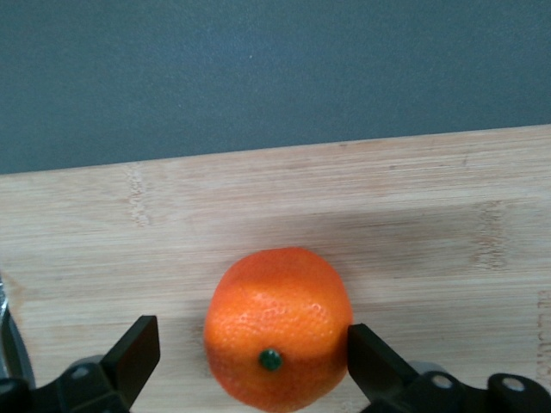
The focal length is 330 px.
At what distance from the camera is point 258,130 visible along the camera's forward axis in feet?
0.599

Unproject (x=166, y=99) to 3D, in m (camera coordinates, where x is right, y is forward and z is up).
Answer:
(-0.061, 0.183, 0.061)

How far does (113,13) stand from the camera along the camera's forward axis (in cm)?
17.7

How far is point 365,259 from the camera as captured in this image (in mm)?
177

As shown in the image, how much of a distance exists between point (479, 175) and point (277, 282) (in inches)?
4.54

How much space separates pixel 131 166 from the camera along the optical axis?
178mm

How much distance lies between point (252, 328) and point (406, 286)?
0.307ft

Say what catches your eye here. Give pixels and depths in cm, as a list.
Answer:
- orange (277,325): 12.8 cm
- wooden cutting board (344,206): 17.3 cm

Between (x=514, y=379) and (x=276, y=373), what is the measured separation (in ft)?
0.255

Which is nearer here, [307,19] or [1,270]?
[307,19]

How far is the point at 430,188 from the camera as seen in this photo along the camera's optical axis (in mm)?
169

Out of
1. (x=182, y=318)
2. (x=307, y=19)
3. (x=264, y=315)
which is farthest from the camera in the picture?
(x=182, y=318)

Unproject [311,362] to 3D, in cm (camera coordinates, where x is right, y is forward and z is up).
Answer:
(1.3, 12.9, -5.9)

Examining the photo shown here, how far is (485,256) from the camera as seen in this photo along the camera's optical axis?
0.173 metres

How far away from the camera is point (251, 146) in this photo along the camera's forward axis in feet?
0.605

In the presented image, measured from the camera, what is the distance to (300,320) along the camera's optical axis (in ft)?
0.424

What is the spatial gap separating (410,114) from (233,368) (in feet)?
0.492

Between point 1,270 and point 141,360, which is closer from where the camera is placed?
point 141,360
